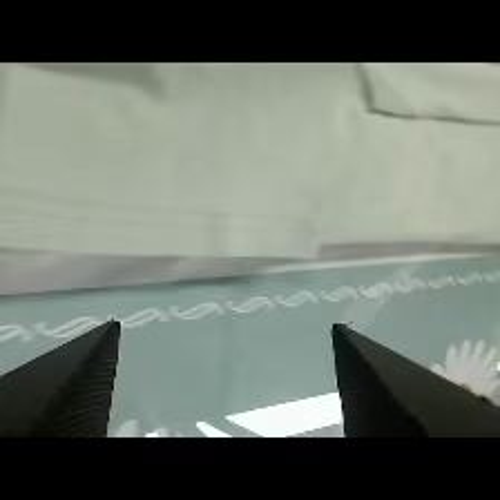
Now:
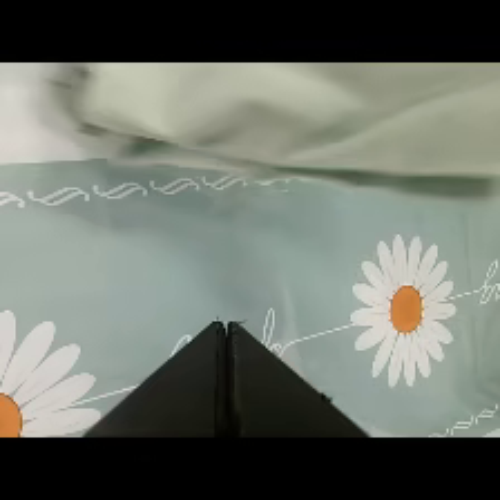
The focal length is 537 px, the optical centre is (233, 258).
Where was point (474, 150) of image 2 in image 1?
out of view
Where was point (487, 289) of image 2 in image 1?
out of view
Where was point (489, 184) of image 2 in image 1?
out of view
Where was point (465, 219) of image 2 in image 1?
out of view
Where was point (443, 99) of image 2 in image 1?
out of view
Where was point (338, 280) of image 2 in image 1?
hidden
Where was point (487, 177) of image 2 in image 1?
out of view
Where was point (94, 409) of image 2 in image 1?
out of view
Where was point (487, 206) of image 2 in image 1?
out of view
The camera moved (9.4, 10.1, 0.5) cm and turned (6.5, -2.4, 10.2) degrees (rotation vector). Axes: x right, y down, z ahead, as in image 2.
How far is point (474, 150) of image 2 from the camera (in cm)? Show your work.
Match in image 1: out of view, so can't triangulate
Depth ≈ 46.6 cm
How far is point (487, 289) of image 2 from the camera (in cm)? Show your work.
Match in image 1: out of view, so can't triangulate
Depth ≈ 47.7 cm
